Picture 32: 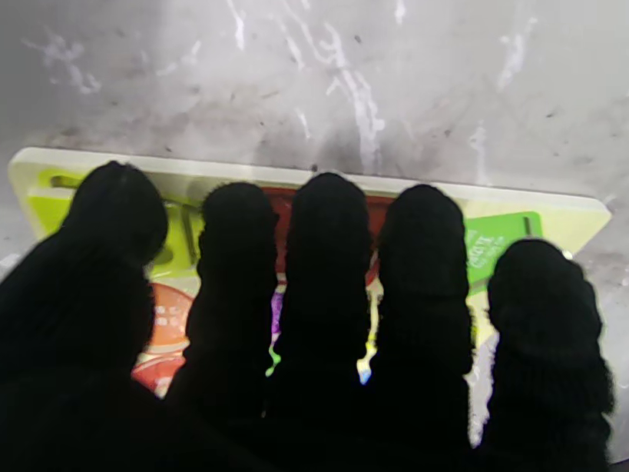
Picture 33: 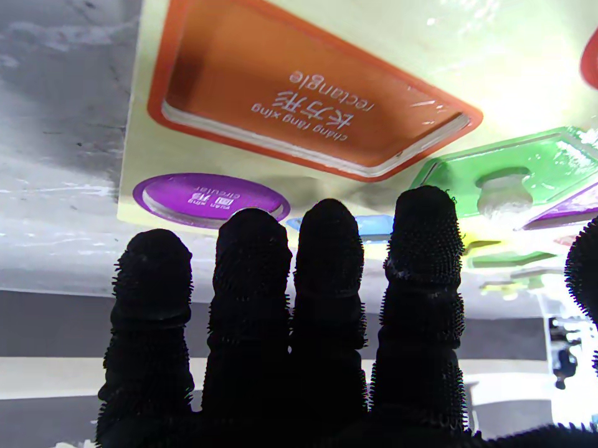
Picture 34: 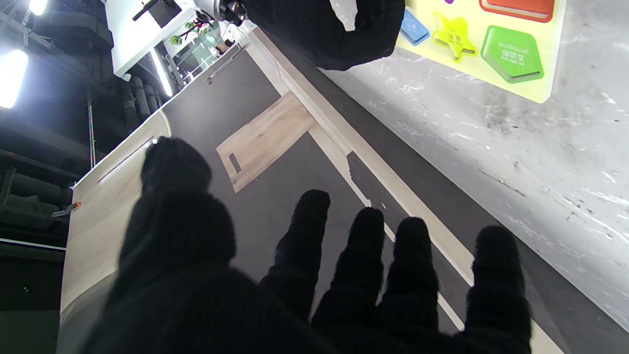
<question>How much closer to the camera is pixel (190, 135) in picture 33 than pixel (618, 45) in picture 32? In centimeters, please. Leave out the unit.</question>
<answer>2.3</answer>
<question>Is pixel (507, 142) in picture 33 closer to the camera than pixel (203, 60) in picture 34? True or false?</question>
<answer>True.</answer>
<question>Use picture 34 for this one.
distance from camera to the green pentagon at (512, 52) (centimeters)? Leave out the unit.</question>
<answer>19.0</answer>
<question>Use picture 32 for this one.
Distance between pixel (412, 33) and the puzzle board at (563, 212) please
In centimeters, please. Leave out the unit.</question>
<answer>8.5</answer>
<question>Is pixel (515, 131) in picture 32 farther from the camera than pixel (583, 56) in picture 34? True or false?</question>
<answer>False.</answer>
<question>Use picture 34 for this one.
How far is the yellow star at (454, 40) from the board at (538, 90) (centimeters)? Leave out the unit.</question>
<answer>7.8</answer>
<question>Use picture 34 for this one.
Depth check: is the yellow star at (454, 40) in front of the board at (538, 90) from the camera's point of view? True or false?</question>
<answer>False.</answer>
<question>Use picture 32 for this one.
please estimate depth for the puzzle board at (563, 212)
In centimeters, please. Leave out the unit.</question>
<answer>14.3</answer>
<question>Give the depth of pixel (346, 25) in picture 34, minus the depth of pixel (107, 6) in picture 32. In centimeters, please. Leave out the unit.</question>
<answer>32.5</answer>
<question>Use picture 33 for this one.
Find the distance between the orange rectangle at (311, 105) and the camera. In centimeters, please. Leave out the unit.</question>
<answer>6.8</answer>
